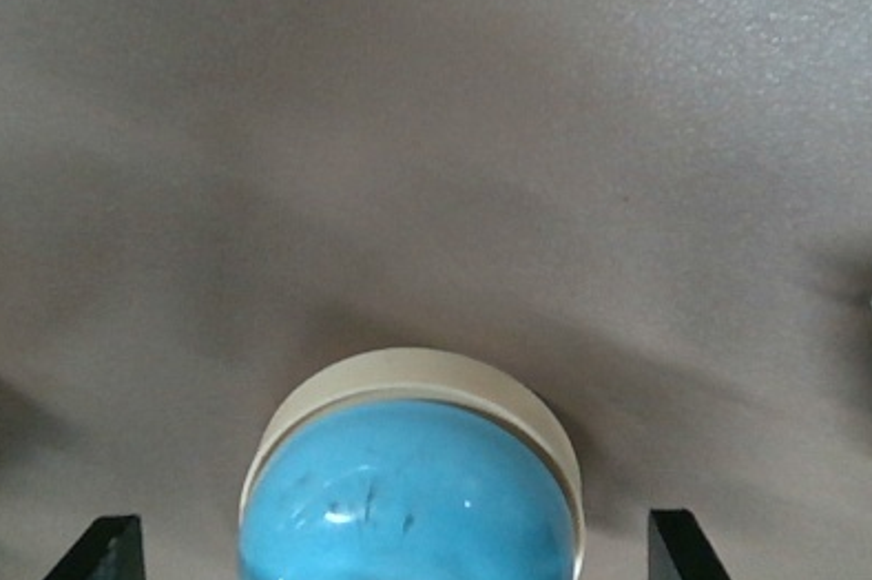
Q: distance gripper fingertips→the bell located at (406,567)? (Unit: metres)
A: Approximately 0.036 m
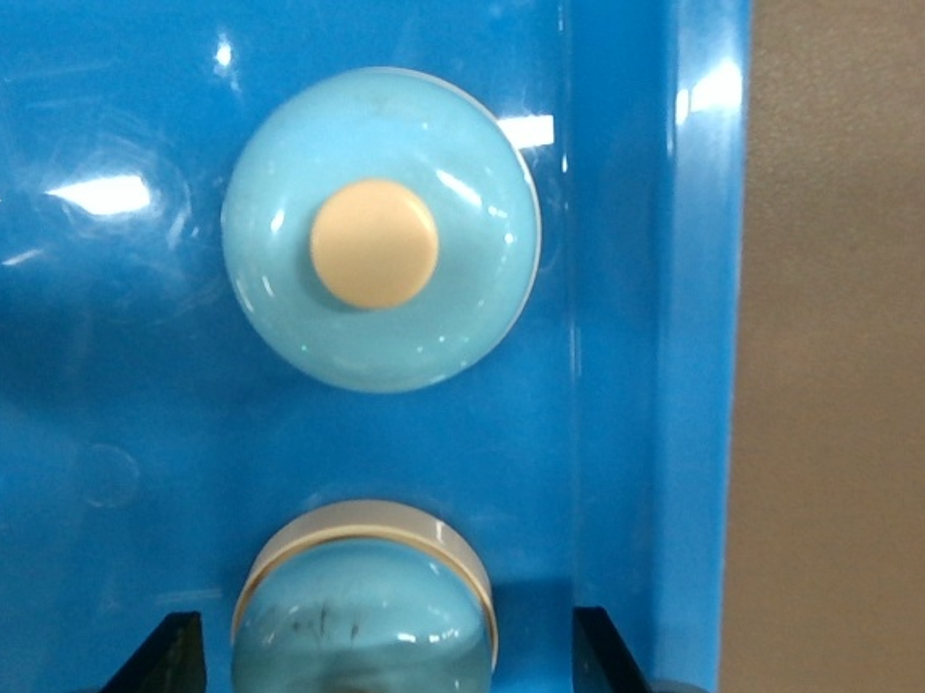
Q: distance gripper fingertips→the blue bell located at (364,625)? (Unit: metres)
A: Approximately 0.038 m
